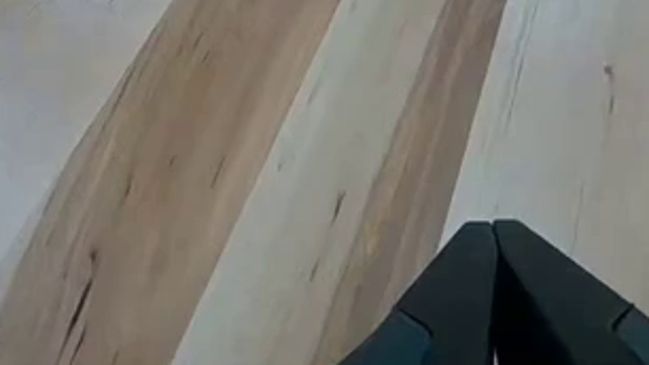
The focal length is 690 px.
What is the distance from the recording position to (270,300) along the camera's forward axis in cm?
14.7

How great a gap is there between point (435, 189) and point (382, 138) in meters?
0.018

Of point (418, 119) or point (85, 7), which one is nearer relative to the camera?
point (418, 119)

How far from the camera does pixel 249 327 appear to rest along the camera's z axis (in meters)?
0.144

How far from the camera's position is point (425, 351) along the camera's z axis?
6.5cm

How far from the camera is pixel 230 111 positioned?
17.2cm

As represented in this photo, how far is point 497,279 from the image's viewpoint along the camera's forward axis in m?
0.082

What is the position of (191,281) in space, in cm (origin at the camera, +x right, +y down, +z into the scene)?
(-2.7, 2.0, 15.0)

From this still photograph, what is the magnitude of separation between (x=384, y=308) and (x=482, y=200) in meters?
0.033

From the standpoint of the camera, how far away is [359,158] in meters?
0.161

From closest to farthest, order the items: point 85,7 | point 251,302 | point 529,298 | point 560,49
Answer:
1. point 529,298
2. point 251,302
3. point 560,49
4. point 85,7

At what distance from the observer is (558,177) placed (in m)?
0.153

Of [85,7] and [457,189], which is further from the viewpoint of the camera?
[85,7]

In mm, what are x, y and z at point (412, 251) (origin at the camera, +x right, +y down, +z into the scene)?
(19, 15, 148)

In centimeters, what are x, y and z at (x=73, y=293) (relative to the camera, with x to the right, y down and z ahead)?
(-5.0, 2.2, 15.2)

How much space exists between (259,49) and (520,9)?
7.1 centimetres

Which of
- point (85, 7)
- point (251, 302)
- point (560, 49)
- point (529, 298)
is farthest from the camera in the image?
point (85, 7)

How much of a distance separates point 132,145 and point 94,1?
0.168ft

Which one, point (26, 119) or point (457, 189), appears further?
point (26, 119)

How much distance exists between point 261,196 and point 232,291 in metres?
0.023

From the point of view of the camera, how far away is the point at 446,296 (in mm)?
77

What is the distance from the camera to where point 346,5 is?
18.6cm

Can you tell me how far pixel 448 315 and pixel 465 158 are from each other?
0.297 ft
